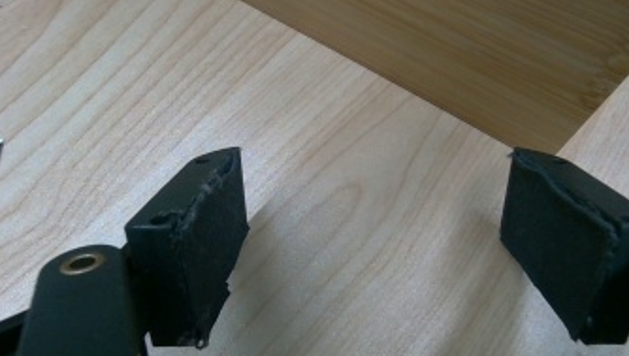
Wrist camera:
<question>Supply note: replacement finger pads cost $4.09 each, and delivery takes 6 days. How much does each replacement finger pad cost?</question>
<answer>Each replacement finger pad costs $4.09.</answer>
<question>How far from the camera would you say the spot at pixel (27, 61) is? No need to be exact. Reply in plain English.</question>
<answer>Roughly 0.14 m.</answer>
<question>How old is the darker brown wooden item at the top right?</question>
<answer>I can't tell its age from this photo.</answer>
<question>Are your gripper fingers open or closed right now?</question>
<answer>They are open, with a wide gap between them.</answer>
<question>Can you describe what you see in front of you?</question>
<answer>I see a pale surface with a wood grain, and part of a darker brown wood-grained item with a corner showing at the top right. My two black gripper fingers reach in from the lower left and the right, with nothing held between them.</answer>
